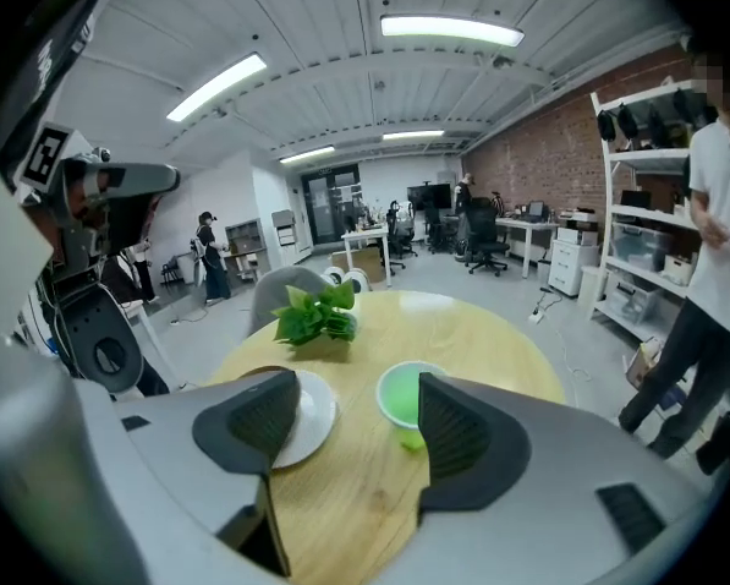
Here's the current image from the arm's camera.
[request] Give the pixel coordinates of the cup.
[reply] (x=406, y=399)
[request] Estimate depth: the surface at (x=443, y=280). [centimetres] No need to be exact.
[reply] 249
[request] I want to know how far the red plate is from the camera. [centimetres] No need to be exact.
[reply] Red plate not found.
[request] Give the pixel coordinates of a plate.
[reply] (x=305, y=414)
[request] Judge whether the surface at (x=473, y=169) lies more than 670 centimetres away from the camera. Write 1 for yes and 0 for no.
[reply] 0
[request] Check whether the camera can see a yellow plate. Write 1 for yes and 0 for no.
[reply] 0
